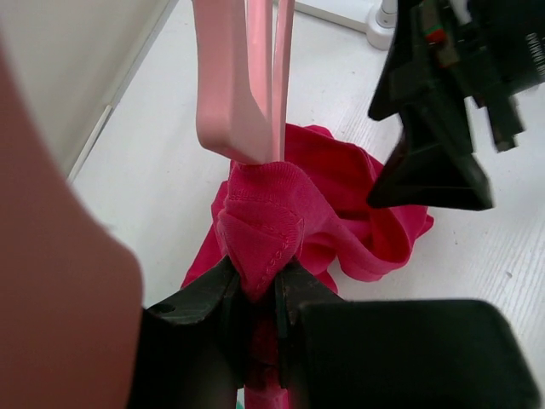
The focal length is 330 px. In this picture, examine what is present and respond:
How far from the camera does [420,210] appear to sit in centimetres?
35.1

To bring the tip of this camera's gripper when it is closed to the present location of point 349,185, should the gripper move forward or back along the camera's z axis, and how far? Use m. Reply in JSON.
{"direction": "forward", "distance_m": 0.228}

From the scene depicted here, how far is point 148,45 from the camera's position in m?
0.537

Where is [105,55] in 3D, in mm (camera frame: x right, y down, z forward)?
(-265, -239, 514)

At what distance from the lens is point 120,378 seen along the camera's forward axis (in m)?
0.033

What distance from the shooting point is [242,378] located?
0.346 ft

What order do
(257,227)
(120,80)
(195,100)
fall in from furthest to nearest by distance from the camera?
(120,80)
(195,100)
(257,227)

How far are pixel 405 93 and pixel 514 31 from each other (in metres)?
0.058

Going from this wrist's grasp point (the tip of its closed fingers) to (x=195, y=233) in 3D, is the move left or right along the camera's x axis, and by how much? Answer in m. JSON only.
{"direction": "left", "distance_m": 0.101}

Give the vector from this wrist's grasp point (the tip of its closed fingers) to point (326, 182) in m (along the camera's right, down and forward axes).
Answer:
(0.066, -0.047, 0.237)

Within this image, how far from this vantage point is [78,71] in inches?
19.20

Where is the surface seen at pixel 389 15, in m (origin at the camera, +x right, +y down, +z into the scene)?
(0.141, -0.237, 0.405)

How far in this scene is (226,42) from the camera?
7.7 cm

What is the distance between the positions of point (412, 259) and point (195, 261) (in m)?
0.267

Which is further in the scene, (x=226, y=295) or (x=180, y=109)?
(x=180, y=109)

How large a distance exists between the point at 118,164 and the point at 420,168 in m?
0.443

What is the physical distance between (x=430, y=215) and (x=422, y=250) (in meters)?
0.043

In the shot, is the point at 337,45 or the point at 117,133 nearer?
the point at 337,45

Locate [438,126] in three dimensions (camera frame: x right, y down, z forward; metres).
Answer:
(0.076, -0.039, 0.154)

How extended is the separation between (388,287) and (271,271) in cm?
31.3

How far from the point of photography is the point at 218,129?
0.254 ft

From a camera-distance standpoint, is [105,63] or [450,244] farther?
[105,63]

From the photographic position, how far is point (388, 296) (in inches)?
14.82

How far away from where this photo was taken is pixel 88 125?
1.737 ft

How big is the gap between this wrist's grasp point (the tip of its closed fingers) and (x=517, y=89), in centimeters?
14.7

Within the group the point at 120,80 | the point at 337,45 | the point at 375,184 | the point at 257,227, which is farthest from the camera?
the point at 120,80
